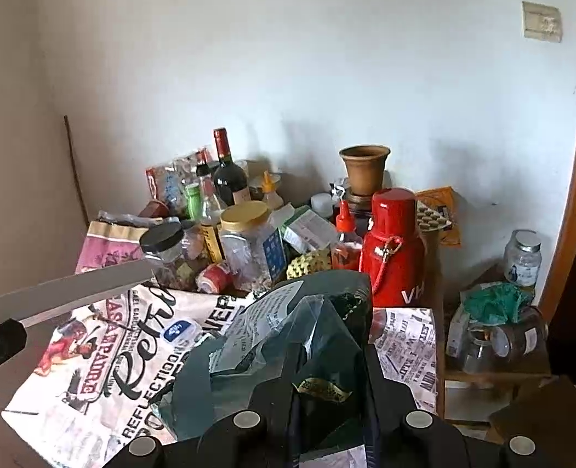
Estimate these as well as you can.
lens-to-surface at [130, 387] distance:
0.469 m
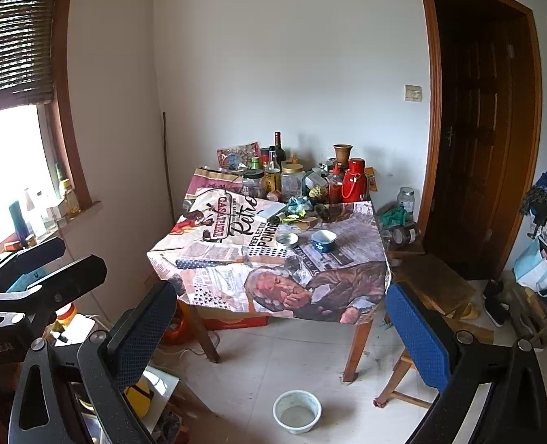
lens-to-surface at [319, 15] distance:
0.892 m
